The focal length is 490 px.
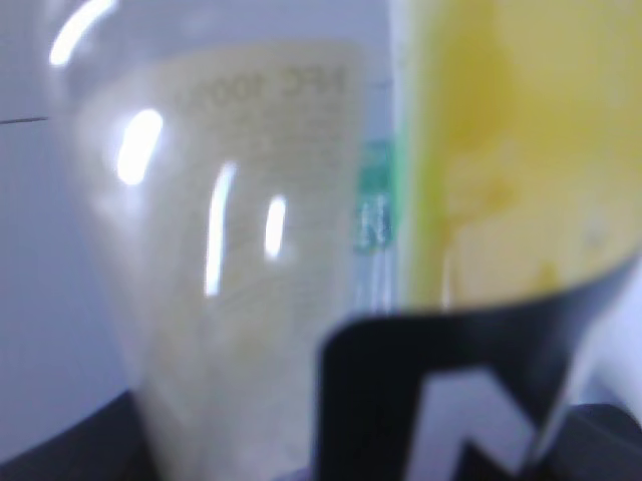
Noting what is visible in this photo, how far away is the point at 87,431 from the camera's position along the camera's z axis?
73mm

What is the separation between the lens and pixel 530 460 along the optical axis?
0.068 metres

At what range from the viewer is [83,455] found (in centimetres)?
6.6

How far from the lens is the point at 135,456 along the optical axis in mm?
66

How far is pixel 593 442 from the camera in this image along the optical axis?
0.229 ft
